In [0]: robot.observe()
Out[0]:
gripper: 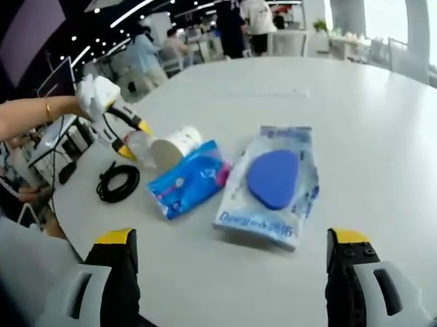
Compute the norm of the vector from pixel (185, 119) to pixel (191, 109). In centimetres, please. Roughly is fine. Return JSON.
{"value_cm": 6}
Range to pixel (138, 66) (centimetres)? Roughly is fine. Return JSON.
{"value_cm": 220}
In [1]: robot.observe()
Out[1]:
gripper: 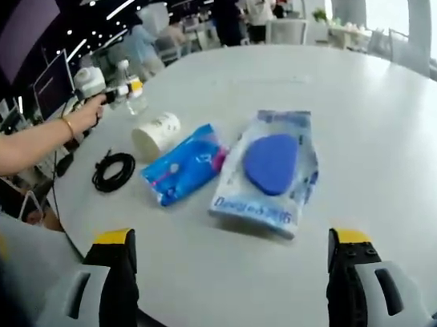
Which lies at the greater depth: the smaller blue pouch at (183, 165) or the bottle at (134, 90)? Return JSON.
{"value": "bottle"}
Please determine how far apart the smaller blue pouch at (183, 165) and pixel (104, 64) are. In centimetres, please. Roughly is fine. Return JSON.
{"value_cm": 573}
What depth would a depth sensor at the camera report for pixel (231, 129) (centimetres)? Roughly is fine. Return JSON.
{"value_cm": 31}
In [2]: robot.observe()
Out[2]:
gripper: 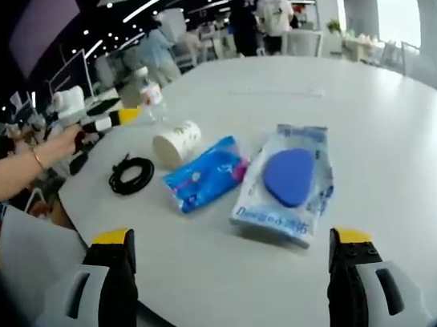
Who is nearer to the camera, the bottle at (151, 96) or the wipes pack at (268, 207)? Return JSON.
{"value": "wipes pack"}
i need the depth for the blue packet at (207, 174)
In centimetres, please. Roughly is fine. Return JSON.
{"value_cm": 26}
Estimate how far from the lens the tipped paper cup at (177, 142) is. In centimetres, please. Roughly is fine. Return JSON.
{"value_cm": 29}
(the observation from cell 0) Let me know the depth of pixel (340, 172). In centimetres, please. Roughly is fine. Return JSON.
{"value_cm": 22}
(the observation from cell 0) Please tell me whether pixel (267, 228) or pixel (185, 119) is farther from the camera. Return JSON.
{"value": "pixel (185, 119)"}
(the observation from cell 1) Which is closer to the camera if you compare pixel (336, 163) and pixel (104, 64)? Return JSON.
{"value": "pixel (336, 163)"}
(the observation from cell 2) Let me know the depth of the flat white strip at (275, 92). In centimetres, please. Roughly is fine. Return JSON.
{"value_cm": 46}
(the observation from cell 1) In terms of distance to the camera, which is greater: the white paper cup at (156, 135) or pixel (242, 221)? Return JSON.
{"value": "white paper cup at (156, 135)"}
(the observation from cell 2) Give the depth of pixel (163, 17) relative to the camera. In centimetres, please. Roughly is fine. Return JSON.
{"value_cm": 315}
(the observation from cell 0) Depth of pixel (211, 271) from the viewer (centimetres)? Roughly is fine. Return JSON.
{"value_cm": 17}
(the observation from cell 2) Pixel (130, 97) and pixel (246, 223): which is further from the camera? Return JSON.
{"value": "pixel (130, 97)"}
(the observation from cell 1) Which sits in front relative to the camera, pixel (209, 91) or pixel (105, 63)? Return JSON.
{"value": "pixel (209, 91)"}
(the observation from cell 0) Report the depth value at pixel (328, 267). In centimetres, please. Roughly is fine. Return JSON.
{"value_cm": 6}
